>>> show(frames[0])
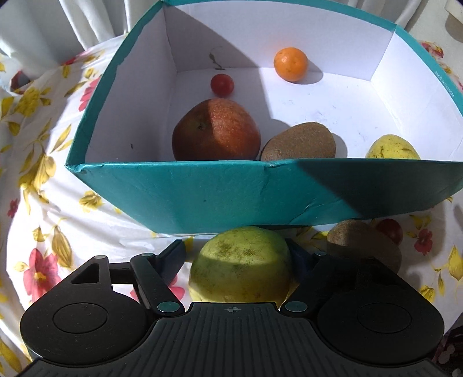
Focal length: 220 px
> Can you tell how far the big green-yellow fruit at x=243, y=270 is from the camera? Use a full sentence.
Relative to the camera, the big green-yellow fruit at x=243, y=270 sits at a depth of 0.102 m.
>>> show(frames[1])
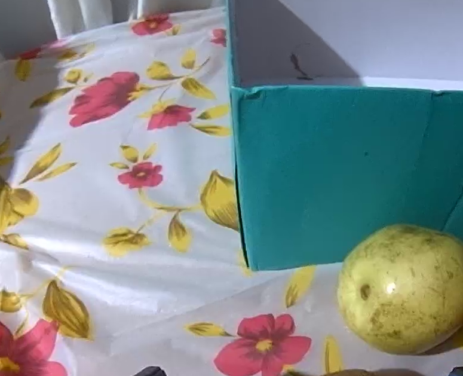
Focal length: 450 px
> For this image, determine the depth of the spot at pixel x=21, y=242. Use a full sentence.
The camera sees the spot at pixel x=21, y=242 at a depth of 0.271 m.
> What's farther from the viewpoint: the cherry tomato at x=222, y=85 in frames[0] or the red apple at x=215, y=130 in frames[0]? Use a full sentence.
Comparing the red apple at x=215, y=130 in frames[0] and the cherry tomato at x=222, y=85 in frames[0], the more distant object is the cherry tomato.
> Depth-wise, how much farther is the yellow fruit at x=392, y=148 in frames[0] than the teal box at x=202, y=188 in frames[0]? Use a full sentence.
The range offset of the yellow fruit at x=392, y=148 in frames[0] beyond the teal box at x=202, y=188 in frames[0] is 0.055 m.
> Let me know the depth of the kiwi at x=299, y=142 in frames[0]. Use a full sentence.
The kiwi at x=299, y=142 in frames[0] appears at a camera distance of 0.156 m.
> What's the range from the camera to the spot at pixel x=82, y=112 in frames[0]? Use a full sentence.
The image puts the spot at pixel x=82, y=112 in frames[0] at a depth of 0.231 m.
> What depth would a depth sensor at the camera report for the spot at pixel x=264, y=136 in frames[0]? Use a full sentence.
The distance between the lens and the spot at pixel x=264, y=136 in frames[0] is 0.202 m.
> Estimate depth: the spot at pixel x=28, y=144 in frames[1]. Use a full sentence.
The spot at pixel x=28, y=144 in frames[1] sits 0.357 m from the camera.
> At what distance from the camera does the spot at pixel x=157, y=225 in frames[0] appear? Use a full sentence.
From where the picture was taken, the spot at pixel x=157, y=225 in frames[0] is about 0.143 m away.
